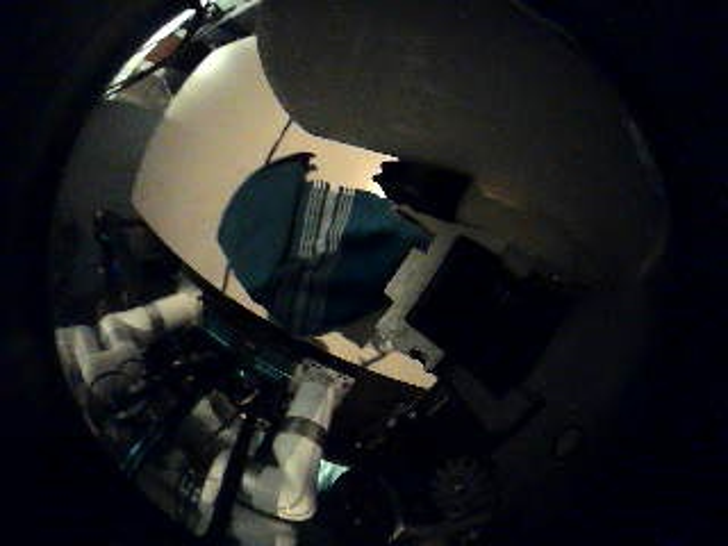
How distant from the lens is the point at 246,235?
0.21m

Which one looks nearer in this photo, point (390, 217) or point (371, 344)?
point (390, 217)

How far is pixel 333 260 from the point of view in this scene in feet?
0.84

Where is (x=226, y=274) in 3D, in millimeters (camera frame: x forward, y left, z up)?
(309, 288, -11)

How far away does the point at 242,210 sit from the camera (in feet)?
0.67

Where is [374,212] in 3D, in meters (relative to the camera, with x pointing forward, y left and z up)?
(0.258, -0.019, 0.086)

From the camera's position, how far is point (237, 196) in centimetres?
19.7

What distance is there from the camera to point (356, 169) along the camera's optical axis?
10.77 inches

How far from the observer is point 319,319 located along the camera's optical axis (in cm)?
24.1

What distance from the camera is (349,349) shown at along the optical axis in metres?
0.32

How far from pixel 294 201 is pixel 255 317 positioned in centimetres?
32.5

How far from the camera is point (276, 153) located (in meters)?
0.28

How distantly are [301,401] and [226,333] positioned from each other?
0.962 feet

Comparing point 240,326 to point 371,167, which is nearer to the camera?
point 371,167

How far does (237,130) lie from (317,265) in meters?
0.38

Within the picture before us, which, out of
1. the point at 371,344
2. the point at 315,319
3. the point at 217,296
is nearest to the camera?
the point at 315,319

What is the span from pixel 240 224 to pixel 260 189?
0.181 ft

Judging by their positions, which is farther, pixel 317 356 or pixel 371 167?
pixel 317 356

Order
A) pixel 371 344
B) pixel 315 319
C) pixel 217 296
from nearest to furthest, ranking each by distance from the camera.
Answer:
pixel 315 319, pixel 371 344, pixel 217 296

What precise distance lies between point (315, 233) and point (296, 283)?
8.4 cm

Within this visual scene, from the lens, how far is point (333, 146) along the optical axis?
0.886 feet

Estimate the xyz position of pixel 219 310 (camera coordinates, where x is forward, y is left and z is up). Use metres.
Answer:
(0.394, 0.402, -0.118)

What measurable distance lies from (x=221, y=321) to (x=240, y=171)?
0.40 meters
